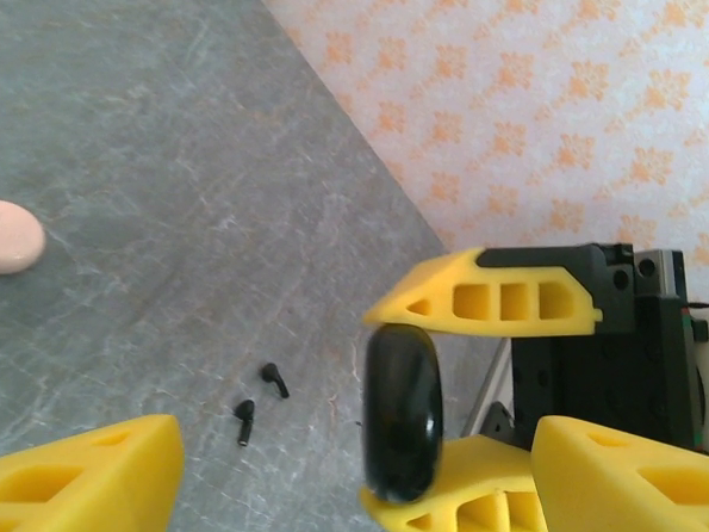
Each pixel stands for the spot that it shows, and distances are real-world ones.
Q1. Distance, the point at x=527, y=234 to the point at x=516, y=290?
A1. 0.629 m

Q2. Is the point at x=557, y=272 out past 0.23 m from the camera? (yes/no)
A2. no

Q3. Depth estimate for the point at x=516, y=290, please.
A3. 0.137 m

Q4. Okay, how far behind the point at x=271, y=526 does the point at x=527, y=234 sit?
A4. 0.394 m

